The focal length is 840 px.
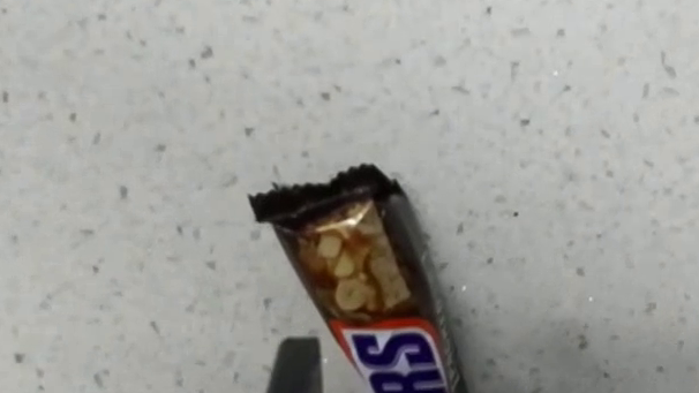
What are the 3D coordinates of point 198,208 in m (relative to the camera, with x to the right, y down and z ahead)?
(-0.039, 0.003, 0.221)

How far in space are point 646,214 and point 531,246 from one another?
0.103ft

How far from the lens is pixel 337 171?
0.717ft

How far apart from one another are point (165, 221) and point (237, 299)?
0.03 m

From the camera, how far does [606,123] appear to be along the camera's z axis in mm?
216

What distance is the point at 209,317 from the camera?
22.5 cm

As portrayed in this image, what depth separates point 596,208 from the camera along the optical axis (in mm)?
219

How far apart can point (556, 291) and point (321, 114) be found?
78 millimetres

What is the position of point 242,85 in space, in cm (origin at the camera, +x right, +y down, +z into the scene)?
(-2.7, -2.7, 21.6)

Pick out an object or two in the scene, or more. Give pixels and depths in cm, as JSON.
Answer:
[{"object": "brown packet", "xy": [399, 362], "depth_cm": 19.8}]

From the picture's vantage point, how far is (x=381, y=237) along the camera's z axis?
19.9 cm

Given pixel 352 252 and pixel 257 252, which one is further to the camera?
pixel 257 252

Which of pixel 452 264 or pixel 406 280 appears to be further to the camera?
pixel 452 264

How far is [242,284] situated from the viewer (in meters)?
0.22

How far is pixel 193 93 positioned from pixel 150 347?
0.224 feet

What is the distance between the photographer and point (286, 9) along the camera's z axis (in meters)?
0.21

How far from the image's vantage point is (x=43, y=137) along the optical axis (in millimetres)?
219

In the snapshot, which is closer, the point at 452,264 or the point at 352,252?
the point at 352,252
